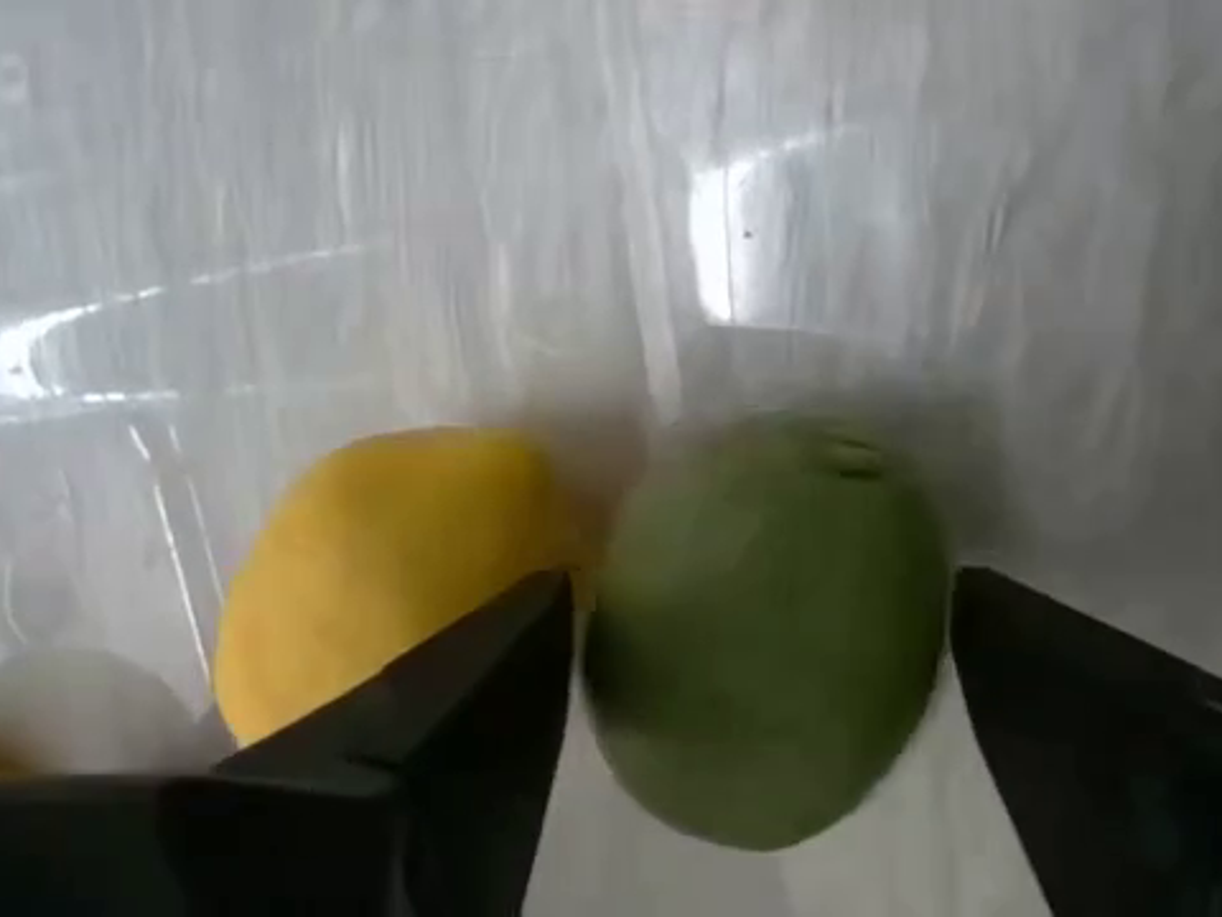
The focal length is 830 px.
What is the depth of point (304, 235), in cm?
14.7
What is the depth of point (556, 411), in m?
0.140
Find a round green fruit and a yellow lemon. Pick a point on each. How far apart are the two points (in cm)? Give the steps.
Round green fruit: pixel (767, 640), depth: about 9.1 cm
Yellow lemon: pixel (375, 599), depth: about 10.4 cm
Difference across the image: about 4.8 cm
Depth difference = 10.4 - 9.1 = 1.3 cm
Total distance = sqrt(difference across the image^2 + depth difference^2) = sqrt(4.8^2 + 1.3^2) = 5.0 cm
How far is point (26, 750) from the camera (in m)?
0.218
